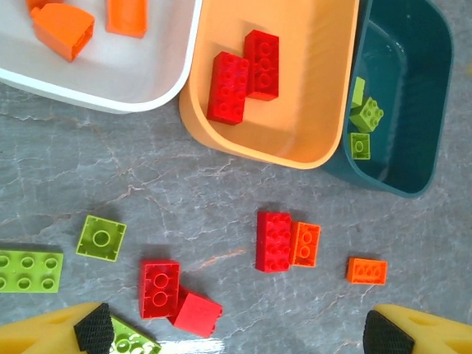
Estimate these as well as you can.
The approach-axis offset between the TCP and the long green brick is 0.124 m.
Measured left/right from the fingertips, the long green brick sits 0.169 m left.
